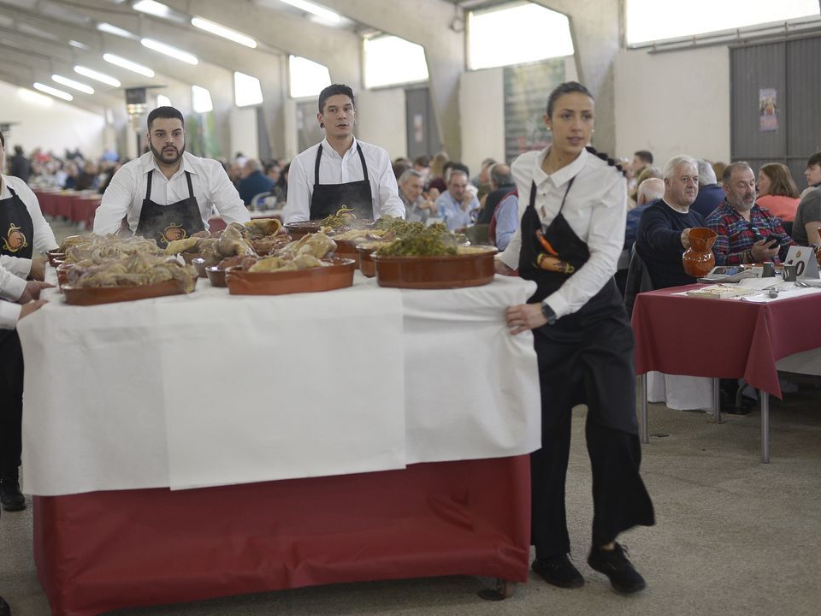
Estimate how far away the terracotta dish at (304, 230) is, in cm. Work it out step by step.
Endpoints: (286, 231), (320, 227)
True span ≈ 13.4 cm
Span in the image = √((320 - 286)² + (231 - 227)²) = 34 px
Focal length ≈ 1030 px
Distance = focal length · true span / span in the image = 1030 · 13.4 / 34 = 405.9 cm
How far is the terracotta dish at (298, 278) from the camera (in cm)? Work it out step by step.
Endpoints: (225, 281), (354, 271)
True span ≈ 34.3 cm
Span in the image = √((354 - 225)² + (281 - 271)²) = 129 px
Distance = focal length · true span / span in the image = 1030 · 34.3 / 129 = 273.9 cm
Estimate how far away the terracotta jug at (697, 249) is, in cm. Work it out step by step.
Endpoints: (700, 226), (697, 278)
True span ≈ 22.9 cm
Span in the image = √((700 - 697)² + (278 - 226)²) = 52 px
Distance = focal length · true span / span in the image = 1030 · 22.9 / 52 = 453.6 cm
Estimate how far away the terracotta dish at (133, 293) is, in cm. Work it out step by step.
Endpoints: (63, 297), (186, 289)
True span ≈ 31.6 cm
Span in the image = √((186 - 63)² + (297 - 289)²) = 123 px
Distance = focal length · true span / span in the image = 1030 · 31.6 / 123 = 264.6 cm
